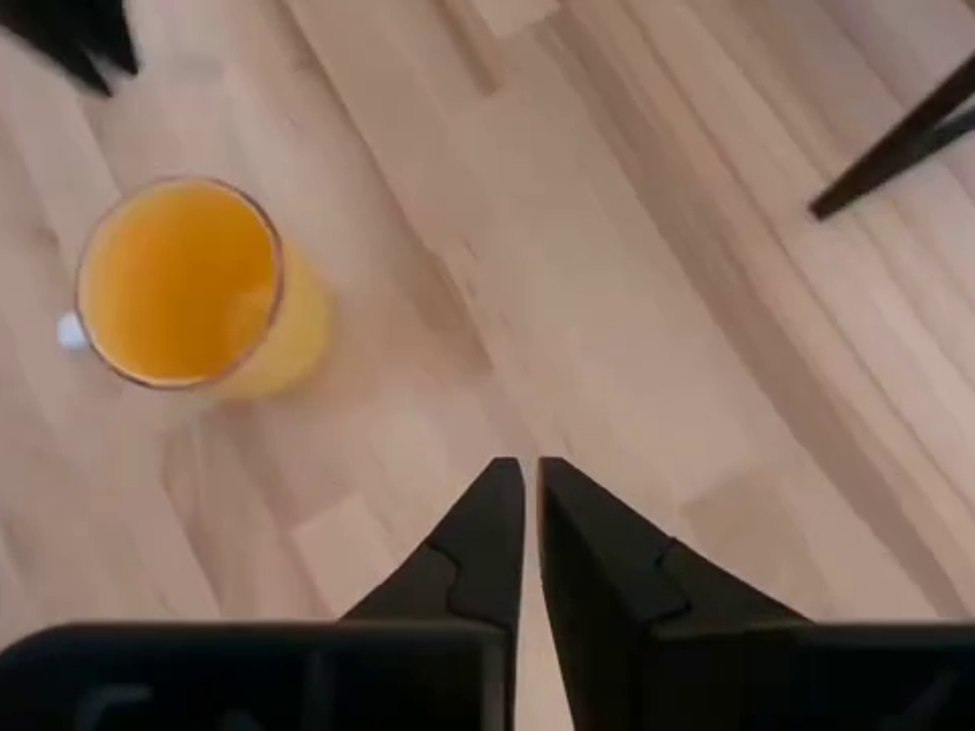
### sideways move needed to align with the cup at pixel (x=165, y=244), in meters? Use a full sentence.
In the left-right direction, the cup at pixel (x=165, y=244) is displaced from the claw by 0.149 m to the left.

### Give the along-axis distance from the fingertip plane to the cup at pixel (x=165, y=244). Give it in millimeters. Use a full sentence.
Moving straight along its axis, the tool tip reaches the level of the cup at pixel (x=165, y=244) after 196 mm.

